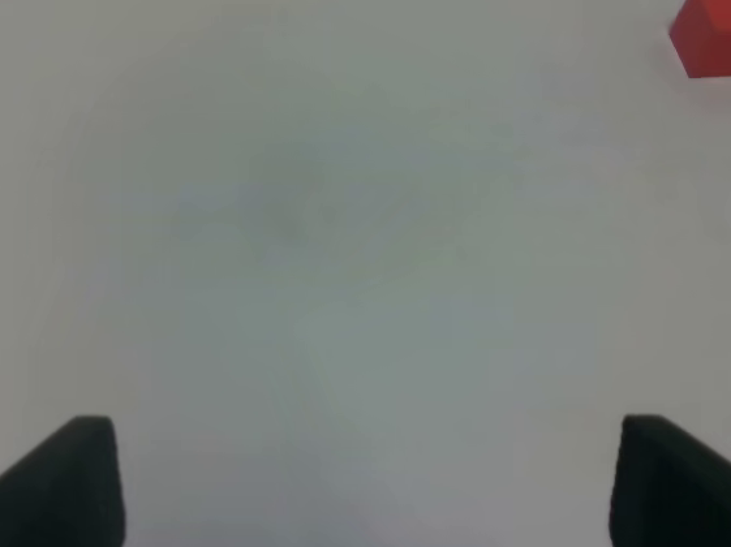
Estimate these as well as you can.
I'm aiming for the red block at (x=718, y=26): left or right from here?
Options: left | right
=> right
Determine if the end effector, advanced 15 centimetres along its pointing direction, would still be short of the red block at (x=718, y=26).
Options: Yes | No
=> Yes
